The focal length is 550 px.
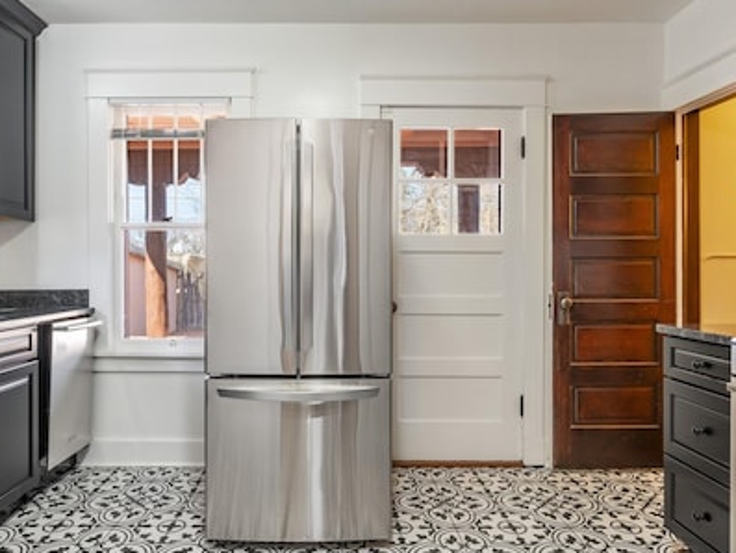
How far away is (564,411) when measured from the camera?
3.21 m

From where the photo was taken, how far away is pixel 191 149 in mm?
3208

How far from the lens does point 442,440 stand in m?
3.24

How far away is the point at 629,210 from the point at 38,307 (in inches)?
134

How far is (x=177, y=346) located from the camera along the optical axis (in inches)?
125

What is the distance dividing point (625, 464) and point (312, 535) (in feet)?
6.37

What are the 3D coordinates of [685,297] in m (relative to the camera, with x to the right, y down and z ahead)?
(1.75, 0.12, 3.18)

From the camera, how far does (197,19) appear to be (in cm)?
310

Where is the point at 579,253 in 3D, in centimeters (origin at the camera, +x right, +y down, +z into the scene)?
(119, -13, 320)

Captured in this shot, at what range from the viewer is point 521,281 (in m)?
3.26

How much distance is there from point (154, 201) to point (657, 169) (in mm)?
2889

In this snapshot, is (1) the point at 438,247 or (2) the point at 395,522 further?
(1) the point at 438,247

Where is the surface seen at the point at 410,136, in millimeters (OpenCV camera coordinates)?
(242, -818, 3243)

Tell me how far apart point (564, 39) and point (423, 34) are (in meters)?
0.82

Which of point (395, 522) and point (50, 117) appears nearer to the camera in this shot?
point (395, 522)

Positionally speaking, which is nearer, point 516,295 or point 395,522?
point 395,522

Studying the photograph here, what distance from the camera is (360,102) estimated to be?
10.4ft

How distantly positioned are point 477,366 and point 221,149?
6.31ft

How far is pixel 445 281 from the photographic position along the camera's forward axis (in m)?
3.24

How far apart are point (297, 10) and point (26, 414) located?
248 centimetres

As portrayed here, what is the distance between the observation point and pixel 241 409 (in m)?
2.19
